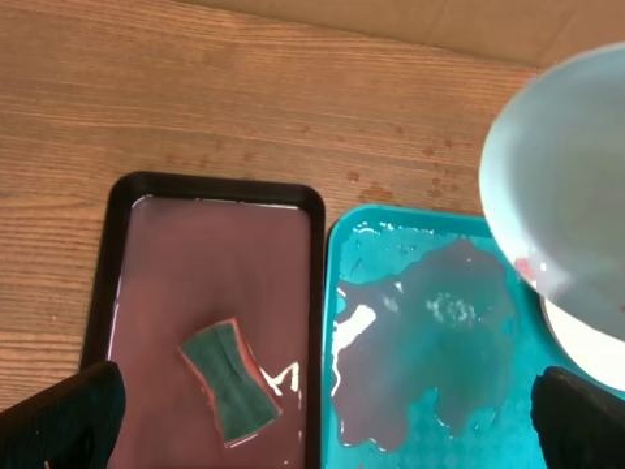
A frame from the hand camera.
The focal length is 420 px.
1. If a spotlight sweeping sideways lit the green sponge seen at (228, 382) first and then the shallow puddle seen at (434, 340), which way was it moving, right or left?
right
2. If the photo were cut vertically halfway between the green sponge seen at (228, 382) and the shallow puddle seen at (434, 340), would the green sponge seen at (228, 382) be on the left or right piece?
left
